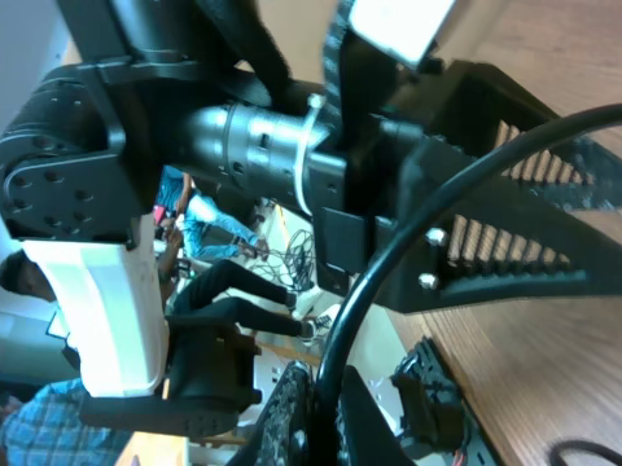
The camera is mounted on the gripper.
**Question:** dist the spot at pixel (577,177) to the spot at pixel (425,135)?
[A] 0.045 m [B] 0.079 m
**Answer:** B

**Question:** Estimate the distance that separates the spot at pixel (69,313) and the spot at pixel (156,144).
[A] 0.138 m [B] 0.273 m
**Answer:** A

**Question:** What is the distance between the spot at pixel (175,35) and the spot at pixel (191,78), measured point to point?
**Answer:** 0.016 m

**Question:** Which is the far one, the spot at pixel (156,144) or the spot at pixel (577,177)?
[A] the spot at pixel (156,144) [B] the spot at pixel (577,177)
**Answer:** A

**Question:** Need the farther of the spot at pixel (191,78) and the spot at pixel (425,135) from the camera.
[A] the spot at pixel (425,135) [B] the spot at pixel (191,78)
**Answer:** B

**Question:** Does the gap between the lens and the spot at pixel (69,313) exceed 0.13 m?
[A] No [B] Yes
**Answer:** B

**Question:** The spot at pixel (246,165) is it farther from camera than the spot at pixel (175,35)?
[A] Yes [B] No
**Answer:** A

